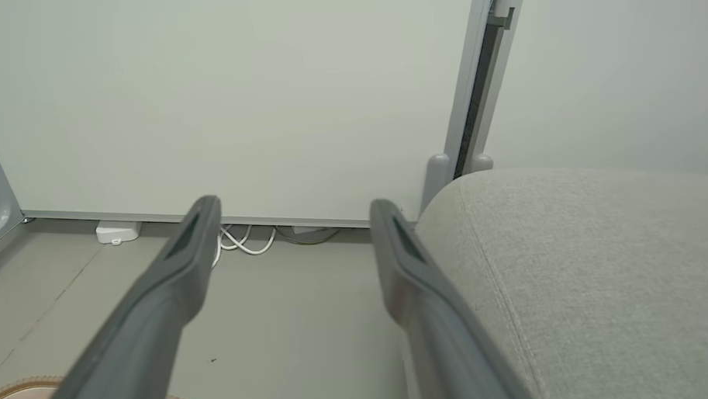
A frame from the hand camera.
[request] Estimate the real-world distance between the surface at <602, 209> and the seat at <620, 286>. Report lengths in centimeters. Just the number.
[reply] 11.1
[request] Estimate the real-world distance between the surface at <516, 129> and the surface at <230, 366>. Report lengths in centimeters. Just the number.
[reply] 64.6
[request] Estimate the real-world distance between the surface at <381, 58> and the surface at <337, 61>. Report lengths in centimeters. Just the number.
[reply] 7.3
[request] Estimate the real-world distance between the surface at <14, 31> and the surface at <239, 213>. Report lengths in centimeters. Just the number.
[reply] 53.0
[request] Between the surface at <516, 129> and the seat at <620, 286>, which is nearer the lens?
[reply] seat at <620, 286>
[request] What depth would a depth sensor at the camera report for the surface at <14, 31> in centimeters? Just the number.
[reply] 56.4
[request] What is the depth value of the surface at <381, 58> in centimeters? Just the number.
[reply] 64.3
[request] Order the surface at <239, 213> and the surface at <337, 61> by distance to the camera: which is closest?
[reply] surface at <337, 61>
